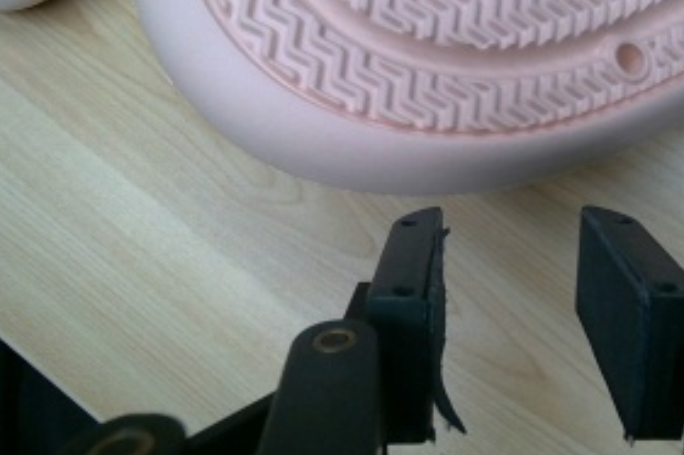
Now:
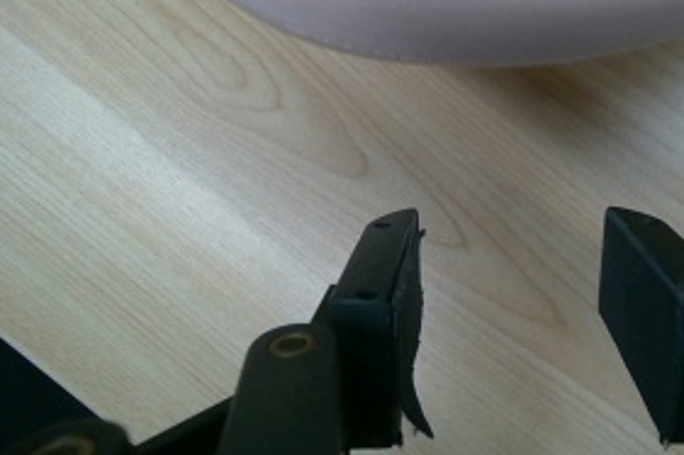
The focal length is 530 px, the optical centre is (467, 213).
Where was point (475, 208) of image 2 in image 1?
[465, 279]
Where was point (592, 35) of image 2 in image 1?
[523, 172]
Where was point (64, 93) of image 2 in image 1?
[128, 194]
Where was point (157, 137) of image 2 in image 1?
[201, 228]
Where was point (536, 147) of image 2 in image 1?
[514, 227]
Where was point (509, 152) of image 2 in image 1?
[492, 231]
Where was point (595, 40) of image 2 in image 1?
[526, 174]
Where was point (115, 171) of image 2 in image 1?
[168, 257]
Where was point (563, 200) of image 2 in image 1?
[539, 271]
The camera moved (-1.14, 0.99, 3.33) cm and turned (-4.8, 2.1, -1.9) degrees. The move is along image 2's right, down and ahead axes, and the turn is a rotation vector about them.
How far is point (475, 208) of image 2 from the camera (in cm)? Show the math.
In image 1: (465, 279)
Lens distortion: small
Without the rotation = (465, 279) rotated by (4.8, -2.1, 1.9) degrees = (444, 234)
Shift in x = 444 - 475 = -31 px
Pixels from centre = 444 - 467 = -23 px
Depth = (focal length * move right - pixels from centre * move ahead) / shift = (530 * (-1.14) - (-23) * 3.33) / (-31) = (-604.2 - (-76.59)) / (-31) = -527.61 / (-31) = 17.0 cm
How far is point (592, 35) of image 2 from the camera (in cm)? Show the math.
In image 1: (523, 172)
Lens distortion: small
Without the rotation = (523, 172) rotated by (4.8, -2.1, 1.9) degrees = (506, 129)
Shift in y = 129 - 35 = 94 px
Pixels from centre = 129 - 213 = -84 px
Depth = (focal length * move down - pixels from centre * move ahead) / shift = (530 * 0.99 - (-84) * 3.33) / 94 = (524.7 - (-279.72)) / 94 = 804.42 / 94 = 8.6 cm
